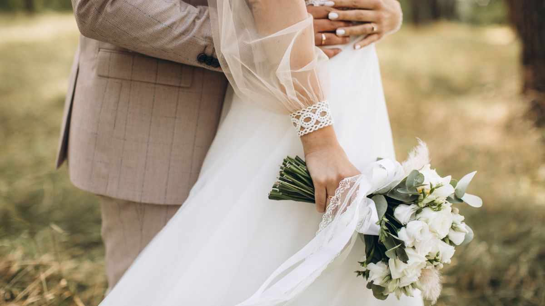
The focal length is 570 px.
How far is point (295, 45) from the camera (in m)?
0.889
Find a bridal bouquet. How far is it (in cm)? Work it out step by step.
Location: (401, 224)
Edge pixels: (278, 177), (466, 243)
Apparent size = √((466 - 278)² + (243 - 177)²) = 199 px
Physical size ≈ 31.4 cm
Distance = focal length × physical size / apparent size = 570 × 31.4 / 199 = 89.9 cm
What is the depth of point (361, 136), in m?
0.999
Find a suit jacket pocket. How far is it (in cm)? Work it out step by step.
Location: (143, 68)
Edge pixels: (98, 61), (192, 77)
Apparent size = √((192 - 98)² + (77 - 61)²) = 95 px
Physical size ≈ 17.6 cm
Distance = focal length × physical size / apparent size = 570 × 17.6 / 95 = 105.6 cm
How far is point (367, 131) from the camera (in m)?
1.006
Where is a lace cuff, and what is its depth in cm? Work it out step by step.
Location: (311, 118)
Edge pixels: (293, 125), (329, 111)
Apparent size = √((329 - 293)² + (125 - 111)²) = 39 px
Physical size ≈ 6.2 cm
Distance = focal length × physical size / apparent size = 570 × 6.2 / 39 = 90.6 cm
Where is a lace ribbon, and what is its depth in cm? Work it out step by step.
Location: (330, 234)
Edge pixels: (265, 304), (396, 162)
Apparent size = √((396 - 265)² + (304 - 162)²) = 193 px
Physical size ≈ 29.8 cm
Distance = focal length × physical size / apparent size = 570 × 29.8 / 193 = 88.0 cm
